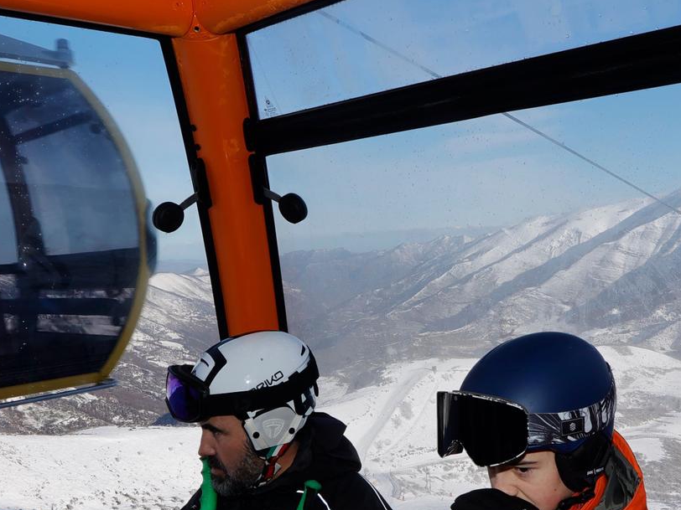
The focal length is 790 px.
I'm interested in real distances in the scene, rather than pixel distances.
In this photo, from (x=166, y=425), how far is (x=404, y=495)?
1.01 m

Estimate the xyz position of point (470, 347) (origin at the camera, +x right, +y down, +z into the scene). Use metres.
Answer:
(0.46, 0.33, 2.73)

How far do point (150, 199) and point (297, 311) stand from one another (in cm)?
71

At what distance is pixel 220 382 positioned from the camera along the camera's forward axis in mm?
2158

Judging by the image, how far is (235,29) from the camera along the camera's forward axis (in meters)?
2.91

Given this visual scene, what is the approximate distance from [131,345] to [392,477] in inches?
44.7

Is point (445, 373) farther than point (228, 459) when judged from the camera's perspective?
Yes

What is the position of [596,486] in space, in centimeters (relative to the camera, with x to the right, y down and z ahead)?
(54, 49, 159)

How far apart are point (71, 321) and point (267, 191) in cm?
86

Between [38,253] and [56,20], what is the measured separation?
0.78 meters

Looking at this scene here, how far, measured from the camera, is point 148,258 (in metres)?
3.17

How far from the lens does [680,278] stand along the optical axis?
85.7 inches

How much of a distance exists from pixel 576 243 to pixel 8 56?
6.41ft

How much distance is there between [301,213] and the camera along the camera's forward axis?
307 centimetres

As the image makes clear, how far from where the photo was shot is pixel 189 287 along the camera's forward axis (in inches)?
129

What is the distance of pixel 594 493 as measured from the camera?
5.18 ft

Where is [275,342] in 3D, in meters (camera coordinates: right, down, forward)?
(-0.17, 0.25, 2.24)

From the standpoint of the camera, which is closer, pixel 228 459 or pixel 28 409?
pixel 228 459

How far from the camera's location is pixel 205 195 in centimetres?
317

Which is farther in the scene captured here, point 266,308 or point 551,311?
point 266,308

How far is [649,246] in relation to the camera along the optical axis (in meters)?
2.23
